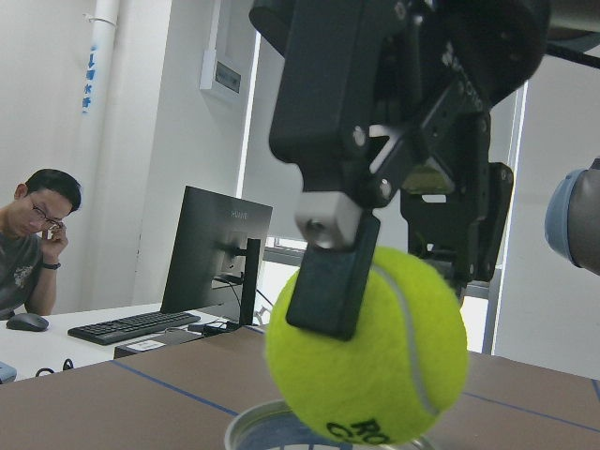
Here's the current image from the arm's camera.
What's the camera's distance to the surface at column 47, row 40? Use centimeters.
234 cm.
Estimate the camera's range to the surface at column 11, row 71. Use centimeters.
221 cm.
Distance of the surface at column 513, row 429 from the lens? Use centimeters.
71 cm.
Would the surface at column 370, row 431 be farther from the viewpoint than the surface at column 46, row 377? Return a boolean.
False
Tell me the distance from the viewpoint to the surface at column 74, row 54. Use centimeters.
247 cm.
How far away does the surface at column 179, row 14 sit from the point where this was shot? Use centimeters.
244 cm.
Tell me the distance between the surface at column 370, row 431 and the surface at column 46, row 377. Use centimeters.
70 cm.
